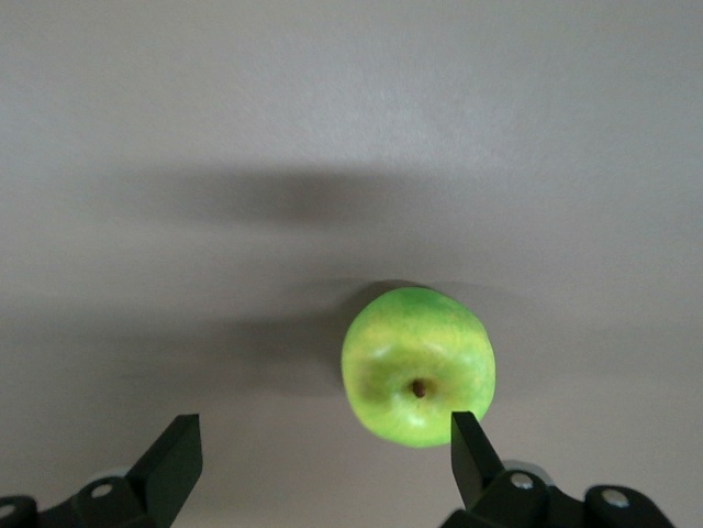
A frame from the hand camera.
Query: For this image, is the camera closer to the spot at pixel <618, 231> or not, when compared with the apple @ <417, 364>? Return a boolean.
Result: False
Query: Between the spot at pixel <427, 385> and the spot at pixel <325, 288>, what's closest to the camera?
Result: The spot at pixel <427, 385>
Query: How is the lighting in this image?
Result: Dim and uneven, with soft shadows
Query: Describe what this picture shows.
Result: A green apple rests on a plain grey surface, with the two black fingers of a gripper at the bottom of the view.
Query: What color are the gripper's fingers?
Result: The gripper's fingers are black.
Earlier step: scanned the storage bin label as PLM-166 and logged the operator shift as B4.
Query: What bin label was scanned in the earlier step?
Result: The scanned bin label was PLM-166.
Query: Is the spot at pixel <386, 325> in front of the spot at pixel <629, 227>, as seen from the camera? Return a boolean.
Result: True
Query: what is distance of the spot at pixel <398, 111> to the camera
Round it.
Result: 24 cm
